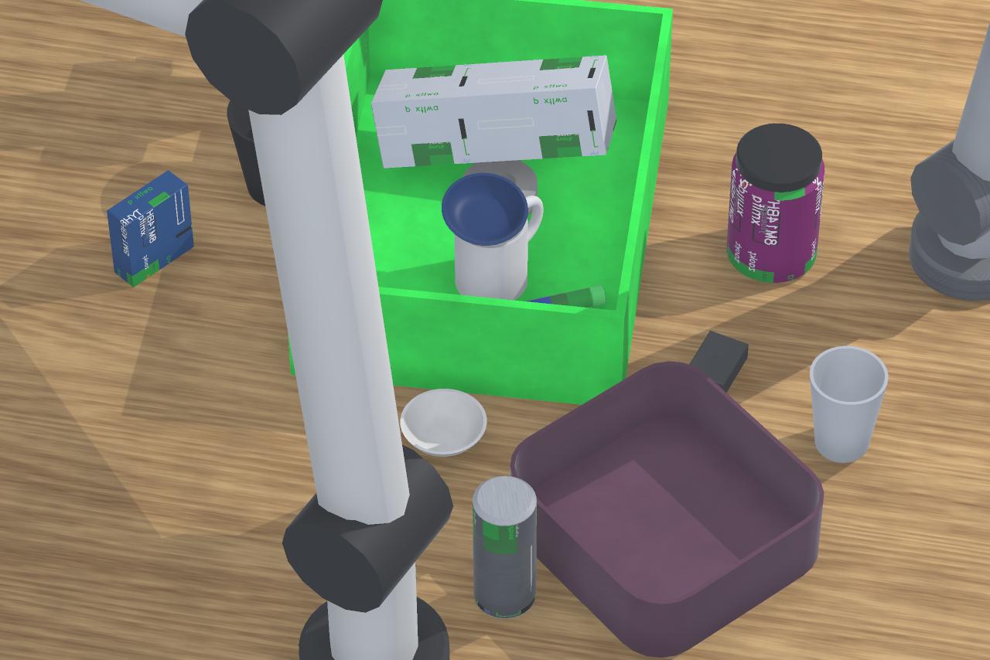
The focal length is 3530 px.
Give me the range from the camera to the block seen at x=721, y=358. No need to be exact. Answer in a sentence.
From the look of it, the block seen at x=721, y=358 is 3.2 m from the camera.
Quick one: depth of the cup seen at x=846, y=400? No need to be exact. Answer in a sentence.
The cup seen at x=846, y=400 sits 3.1 m from the camera.
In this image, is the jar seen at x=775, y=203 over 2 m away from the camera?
Yes
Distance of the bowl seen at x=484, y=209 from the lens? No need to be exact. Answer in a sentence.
The scene depth at the bowl seen at x=484, y=209 is 3.2 m.
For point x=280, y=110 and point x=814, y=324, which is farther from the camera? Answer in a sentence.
Of point x=280, y=110 and point x=814, y=324, the one with the larger depth is point x=814, y=324.
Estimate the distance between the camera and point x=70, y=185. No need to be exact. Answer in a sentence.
Point x=70, y=185 sits 3.3 m from the camera.
